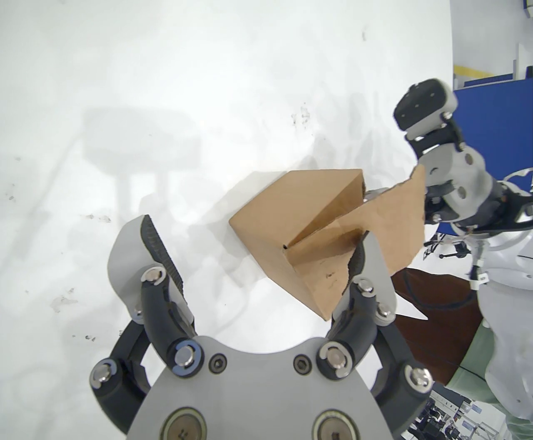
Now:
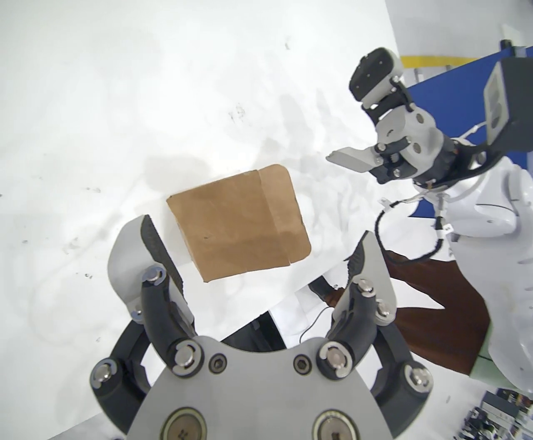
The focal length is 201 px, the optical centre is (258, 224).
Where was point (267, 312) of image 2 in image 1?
hidden
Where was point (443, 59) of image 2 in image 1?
hidden
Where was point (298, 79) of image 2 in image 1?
[369, 81]
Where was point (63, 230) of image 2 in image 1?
[54, 277]
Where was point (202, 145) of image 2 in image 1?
[256, 157]
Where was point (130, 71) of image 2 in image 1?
[169, 30]
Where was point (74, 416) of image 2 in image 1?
out of view
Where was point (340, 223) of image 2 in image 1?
hidden
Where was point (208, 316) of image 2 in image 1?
hidden
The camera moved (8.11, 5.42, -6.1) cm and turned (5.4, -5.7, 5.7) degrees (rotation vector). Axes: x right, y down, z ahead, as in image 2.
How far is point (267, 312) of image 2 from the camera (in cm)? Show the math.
Match in image 1: hidden, so can't triangulate
Depth by eye ≈ 66.7 cm
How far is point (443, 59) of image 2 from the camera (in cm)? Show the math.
Match in image 1: hidden, so can't triangulate
Depth by eye ≈ 173.0 cm
